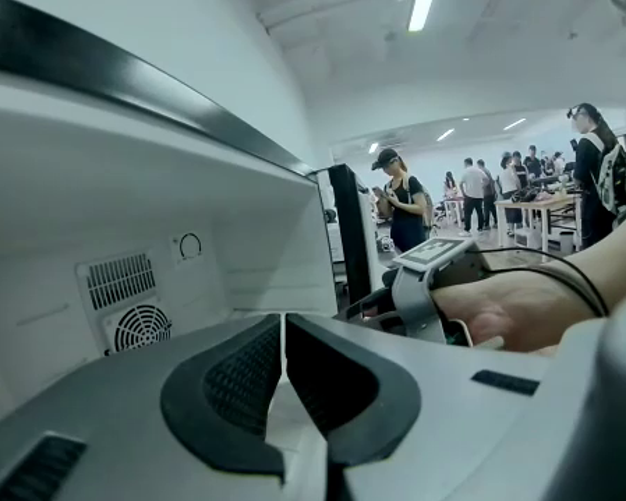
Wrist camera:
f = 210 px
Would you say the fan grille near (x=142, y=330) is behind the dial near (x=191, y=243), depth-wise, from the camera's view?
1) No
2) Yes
1

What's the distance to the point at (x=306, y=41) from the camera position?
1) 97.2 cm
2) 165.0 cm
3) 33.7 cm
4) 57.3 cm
2

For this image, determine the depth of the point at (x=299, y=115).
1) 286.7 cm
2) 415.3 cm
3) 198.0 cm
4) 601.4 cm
3

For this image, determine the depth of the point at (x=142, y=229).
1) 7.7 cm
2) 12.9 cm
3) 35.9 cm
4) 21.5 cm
4

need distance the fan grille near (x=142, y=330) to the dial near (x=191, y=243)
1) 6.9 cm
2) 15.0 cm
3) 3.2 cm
2

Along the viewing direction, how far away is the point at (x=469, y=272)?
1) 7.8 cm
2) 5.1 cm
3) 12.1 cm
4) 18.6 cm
4

